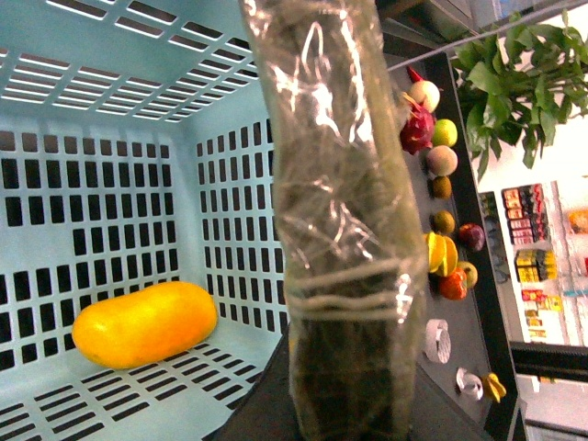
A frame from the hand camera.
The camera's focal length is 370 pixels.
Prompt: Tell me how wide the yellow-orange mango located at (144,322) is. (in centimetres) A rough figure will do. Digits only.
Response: 6

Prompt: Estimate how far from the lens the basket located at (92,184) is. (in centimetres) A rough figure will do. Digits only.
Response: 30

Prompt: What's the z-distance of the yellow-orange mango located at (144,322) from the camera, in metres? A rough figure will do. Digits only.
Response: 0.28

